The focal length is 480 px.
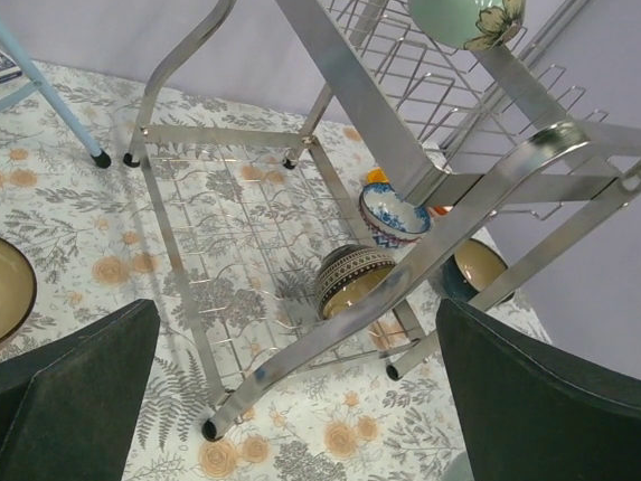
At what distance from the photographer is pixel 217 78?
0.811 m

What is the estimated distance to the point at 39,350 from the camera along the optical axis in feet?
0.322

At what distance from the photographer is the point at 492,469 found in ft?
0.356

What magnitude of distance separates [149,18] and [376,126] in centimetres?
55.5

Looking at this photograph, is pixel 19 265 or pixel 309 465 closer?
pixel 19 265

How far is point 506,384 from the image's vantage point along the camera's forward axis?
0.101 m

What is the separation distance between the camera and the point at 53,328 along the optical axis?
18.67 inches

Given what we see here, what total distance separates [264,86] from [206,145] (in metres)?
0.182

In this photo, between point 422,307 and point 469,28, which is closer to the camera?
point 469,28

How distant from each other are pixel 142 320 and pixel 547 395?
10.0cm

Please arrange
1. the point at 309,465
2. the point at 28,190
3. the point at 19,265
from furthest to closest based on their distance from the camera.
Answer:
the point at 28,190
the point at 309,465
the point at 19,265

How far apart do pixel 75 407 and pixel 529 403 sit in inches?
3.44

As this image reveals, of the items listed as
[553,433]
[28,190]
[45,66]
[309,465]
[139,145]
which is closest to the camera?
[553,433]

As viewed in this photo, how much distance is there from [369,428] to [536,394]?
0.526 m

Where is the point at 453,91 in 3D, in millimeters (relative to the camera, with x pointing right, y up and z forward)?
(278, 312, 1013)

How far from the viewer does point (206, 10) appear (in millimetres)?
709

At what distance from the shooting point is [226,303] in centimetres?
59.0

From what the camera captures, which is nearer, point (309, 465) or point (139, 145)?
point (309, 465)

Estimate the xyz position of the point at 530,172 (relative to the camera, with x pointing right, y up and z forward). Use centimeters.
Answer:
(11.6, 3.7, 26.8)

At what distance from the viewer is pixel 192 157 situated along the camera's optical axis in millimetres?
720

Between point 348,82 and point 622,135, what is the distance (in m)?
0.176

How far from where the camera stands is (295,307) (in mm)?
638

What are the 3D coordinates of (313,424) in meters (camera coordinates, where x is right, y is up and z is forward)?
(-0.008, -0.210, 0.545)
